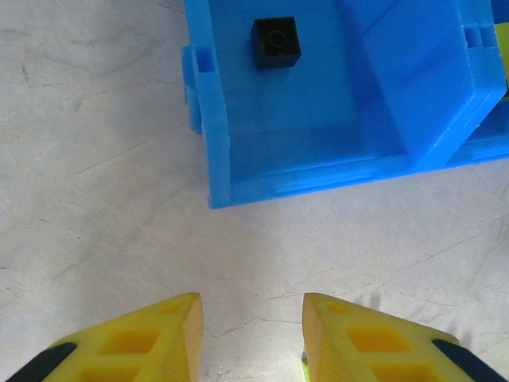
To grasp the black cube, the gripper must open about 3.6 centimeters.
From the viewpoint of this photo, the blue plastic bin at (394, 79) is 21.2 centimeters away.
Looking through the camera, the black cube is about 24.0 centimeters away.
